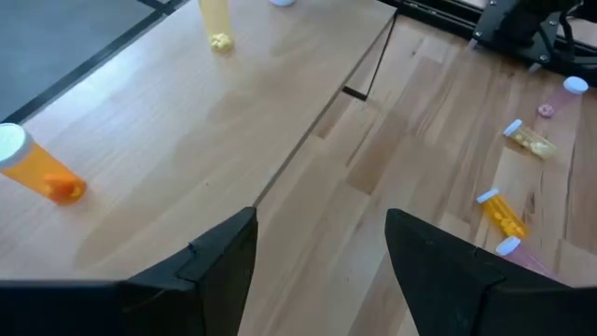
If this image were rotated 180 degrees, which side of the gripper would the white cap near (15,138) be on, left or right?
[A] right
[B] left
A
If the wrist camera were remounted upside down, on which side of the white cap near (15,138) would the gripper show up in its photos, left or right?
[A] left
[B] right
A
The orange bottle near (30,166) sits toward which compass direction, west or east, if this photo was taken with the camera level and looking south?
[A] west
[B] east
B
